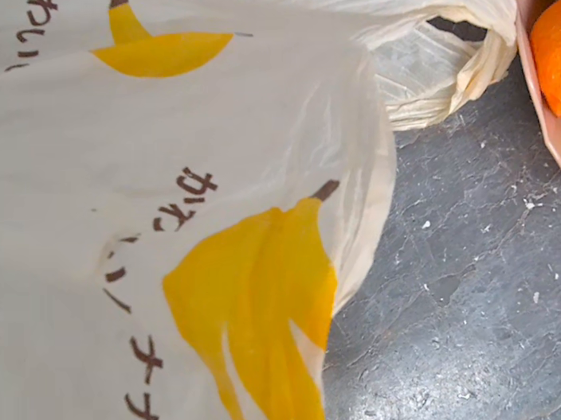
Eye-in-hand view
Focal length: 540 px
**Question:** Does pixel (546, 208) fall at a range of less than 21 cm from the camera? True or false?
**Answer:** false

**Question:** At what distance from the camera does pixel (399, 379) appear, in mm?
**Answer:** 308 mm

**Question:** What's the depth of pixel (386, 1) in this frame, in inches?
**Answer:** 8.7 in

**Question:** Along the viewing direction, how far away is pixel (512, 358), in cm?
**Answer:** 32.2 cm

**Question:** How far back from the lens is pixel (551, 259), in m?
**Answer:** 0.329 m

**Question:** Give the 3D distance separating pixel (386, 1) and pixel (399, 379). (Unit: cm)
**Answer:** 19.5 cm

